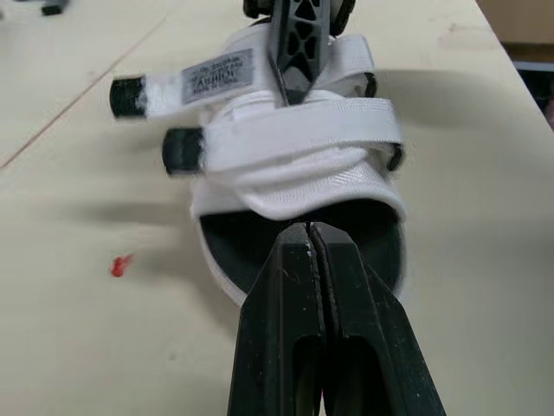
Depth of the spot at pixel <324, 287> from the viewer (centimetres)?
It's about 6.6 centimetres away.

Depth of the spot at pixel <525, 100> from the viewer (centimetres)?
It's about 23.9 centimetres away.

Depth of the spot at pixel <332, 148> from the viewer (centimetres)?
It's about 11.7 centimetres away.

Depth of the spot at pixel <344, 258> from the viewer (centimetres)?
It's about 7.1 centimetres away.

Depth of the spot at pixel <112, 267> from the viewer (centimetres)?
It's about 15.1 centimetres away.

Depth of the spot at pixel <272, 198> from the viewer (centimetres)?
It's about 12.1 centimetres away.

